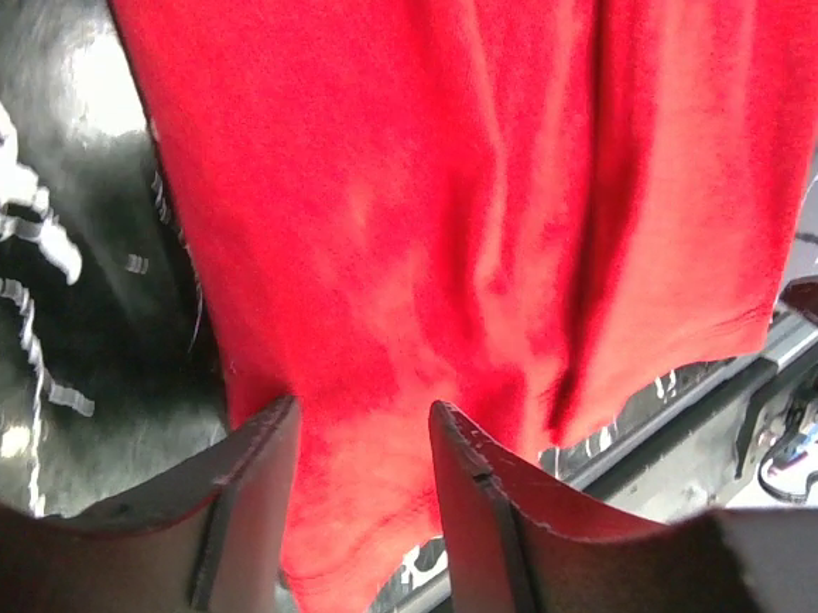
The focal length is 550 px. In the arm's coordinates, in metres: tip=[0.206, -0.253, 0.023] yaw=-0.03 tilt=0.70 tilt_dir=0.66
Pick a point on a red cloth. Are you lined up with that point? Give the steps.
Red cloth: at (499, 208)
Spot straight below the gripper: (347, 403)
Gap right in the image ≈ 0.044 m
Gap up in the image ≈ 0.051 m
Image right, in the arm's axes = (cos(yaw), sin(yaw)) = (cos(-0.03), sin(-0.03)) = (1.000, -0.030)
Image up, in the arm's axes = (-sin(yaw), cos(yaw)) = (0.030, 1.000)
Move = gap right × image right + gap up × image up = 0.044 × (1.000, -0.030) + 0.051 × (0.030, 1.000) = (0.046, 0.050) m
Goal = tip + move = (0.206, -0.253) + (0.046, 0.050) = (0.252, -0.203) m
Distance to move = √(0.046² + 0.050²) = 0.068 m
Lined up (within 0.02 m)? 0.068 ≥ 0.02, so no
